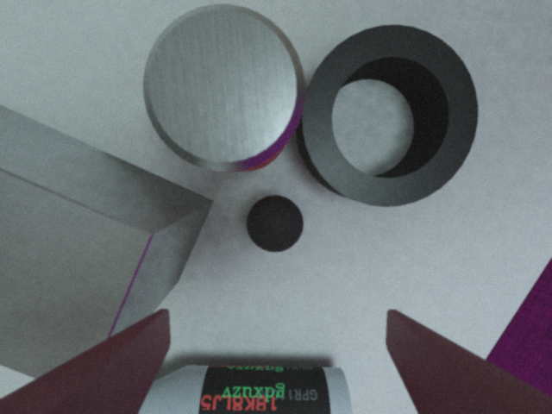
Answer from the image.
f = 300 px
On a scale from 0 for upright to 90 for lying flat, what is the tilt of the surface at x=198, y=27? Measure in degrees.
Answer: approximately 90°
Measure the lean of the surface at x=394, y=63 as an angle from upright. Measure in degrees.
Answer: approximately 0°
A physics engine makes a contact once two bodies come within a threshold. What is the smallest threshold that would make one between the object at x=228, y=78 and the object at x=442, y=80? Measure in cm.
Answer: approximately 0.6 cm
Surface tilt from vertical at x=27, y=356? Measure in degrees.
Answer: approximately 90°
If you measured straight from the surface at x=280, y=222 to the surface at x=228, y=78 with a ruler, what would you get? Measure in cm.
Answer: approximately 11.0 cm
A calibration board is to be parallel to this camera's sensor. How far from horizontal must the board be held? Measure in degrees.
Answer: approximately 7°
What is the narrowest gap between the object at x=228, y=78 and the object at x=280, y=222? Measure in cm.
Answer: approximately 2.1 cm
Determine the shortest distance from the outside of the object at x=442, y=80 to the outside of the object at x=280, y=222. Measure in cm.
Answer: approximately 2.5 cm
